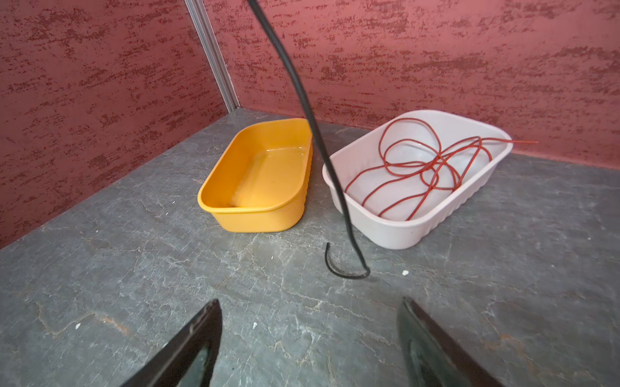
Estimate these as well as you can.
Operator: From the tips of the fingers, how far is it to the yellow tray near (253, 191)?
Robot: 33.8 cm
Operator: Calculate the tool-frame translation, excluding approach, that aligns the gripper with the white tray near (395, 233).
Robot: right by 10.0 cm, down by 6.2 cm
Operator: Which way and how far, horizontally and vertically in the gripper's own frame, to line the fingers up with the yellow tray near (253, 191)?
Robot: left by 9.7 cm, down by 10.5 cm
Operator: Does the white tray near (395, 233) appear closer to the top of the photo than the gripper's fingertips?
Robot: yes
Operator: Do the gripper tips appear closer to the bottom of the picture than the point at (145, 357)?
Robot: no
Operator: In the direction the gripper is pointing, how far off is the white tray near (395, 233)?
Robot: 13.1 cm
